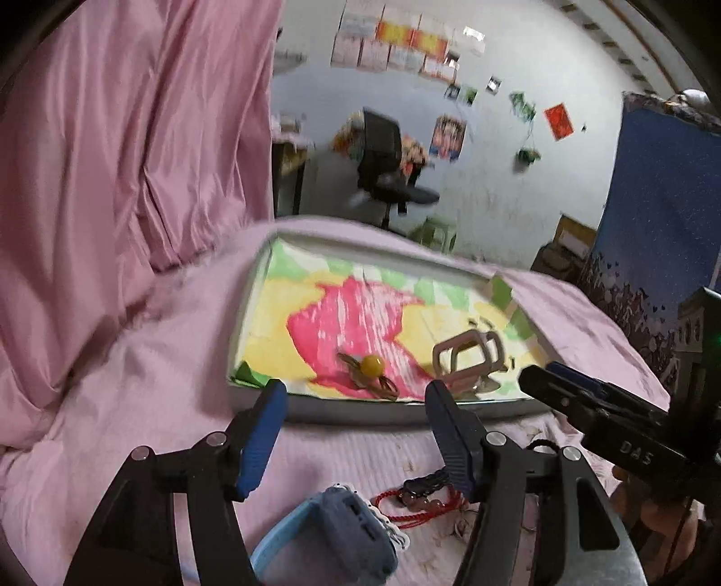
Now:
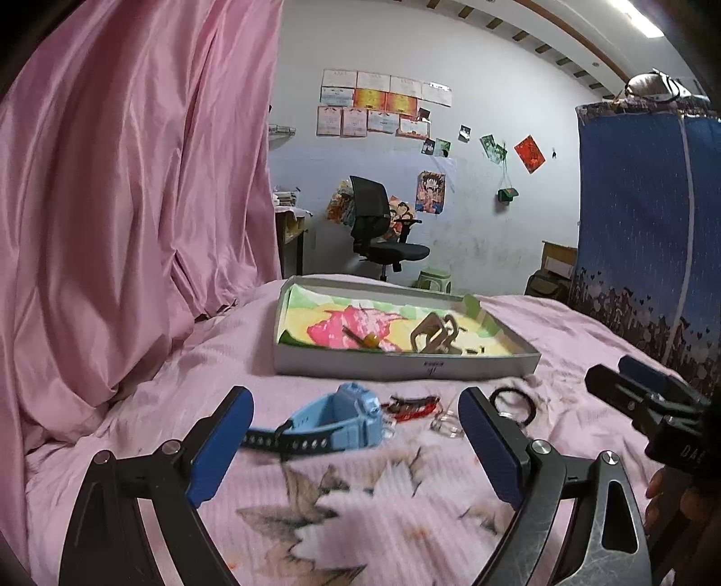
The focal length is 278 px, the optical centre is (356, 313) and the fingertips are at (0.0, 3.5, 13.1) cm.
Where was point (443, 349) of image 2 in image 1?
[480, 385]
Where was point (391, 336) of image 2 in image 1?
[404, 336]
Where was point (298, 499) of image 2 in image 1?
out of view
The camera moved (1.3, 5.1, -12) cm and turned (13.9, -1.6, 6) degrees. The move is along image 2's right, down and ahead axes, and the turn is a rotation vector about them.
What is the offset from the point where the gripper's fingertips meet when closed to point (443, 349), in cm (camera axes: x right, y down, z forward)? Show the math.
Same point in image 1: (480, 385)
Lens distortion: small
With the camera's turn undone = (480, 385) rotated by (-13.9, 1.6, -6) degrees = (513, 449)
Shift in y = 449 − 349 = 100 px
Pixels from centre = 449 − 313 = 136 px
Depth = (focal length × move down − pixels from centre × move ahead) / shift = (278 × 5.1 − 136 × (-12)) / 100 = (1417.8 − (-1632)) / 100 = 3049.8 / 100 = 30.5 cm
Right of the camera ≈ 10.0 cm
Down from the camera ≈ 4.0 cm
From the fingertips = (right, down, depth) − fingertips = (10.0, 4.0, 30.5) − (0.0, 3.5, 13.1) = (10.0, 0.5, 17.4) cm
Between the fingers? no
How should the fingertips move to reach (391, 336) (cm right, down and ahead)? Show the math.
Same point in image 1: (404, 336)
Lens distortion: small
With the camera's turn undone = (404, 336) rotated by (-13.9, 1.6, -6) degrees = (421, 401)
Shift in y = 401 − 336 = 65 px
Pixels from centre = 401 − 313 = 88 px
Depth = (focal length × move down − pixels from centre × move ahead) / shift = (278 × 5.1 − 88 × (-12)) / 65 = (1417.8 − (-1056)) / 65 = 2473.8 / 65 = 38.1 cm
Right of the camera = (x − centre x) × depth / focal length = (391 − 356) × 38.1 / 278 = 4.8 cm
Down from the camera = (y − centre y) × depth / focal length = (336 − 313) × 38.1 / 278 = 3.2 cm
From the fingertips = (right, down, depth) − fingertips = (4.8, 3.2, 38.1) − (0.0, 3.5, 13.1) = (4.8, -0.3, 25.0) cm
Between the fingers? no
